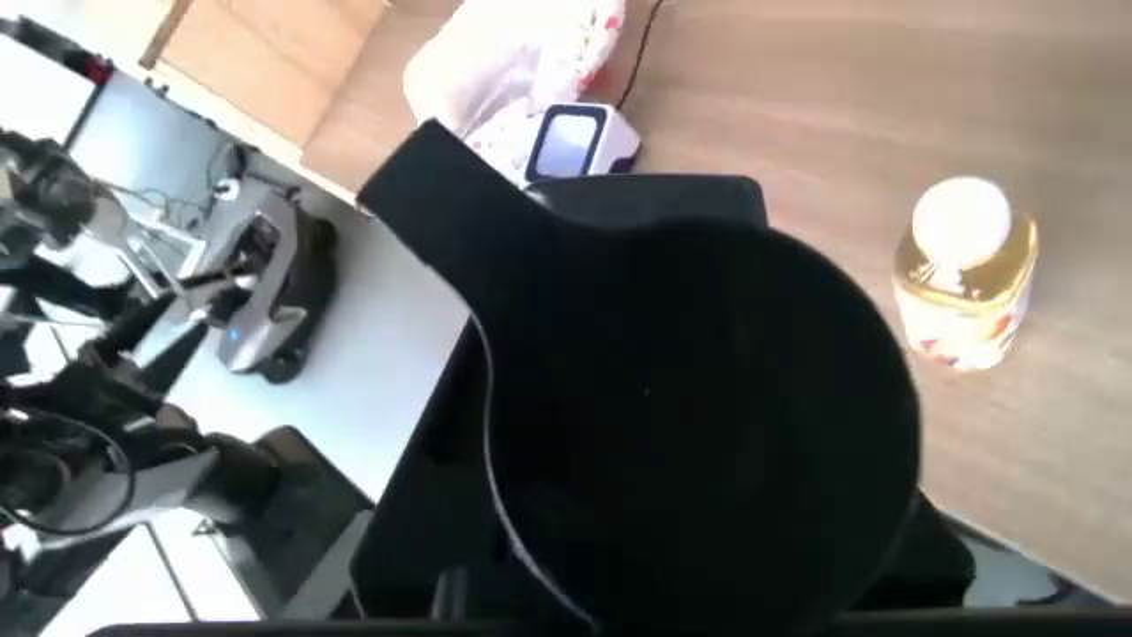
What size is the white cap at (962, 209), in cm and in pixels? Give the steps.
Real size ≈ 4.7 cm
Endpoints: (962, 177), (962, 268)
Size in the image = 268 - 177 = 91 px
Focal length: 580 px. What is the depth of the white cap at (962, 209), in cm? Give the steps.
Distance = focal length * real size / size in the image = 580 * 4.7 / 91 = 30.0 cm
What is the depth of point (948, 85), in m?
0.481
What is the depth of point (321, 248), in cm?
208.9
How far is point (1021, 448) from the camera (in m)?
0.382
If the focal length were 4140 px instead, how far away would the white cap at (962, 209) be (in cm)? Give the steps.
Distance = focal length * real size / size in the image = 4140 * 4.7 / 91 = 213.8 cm
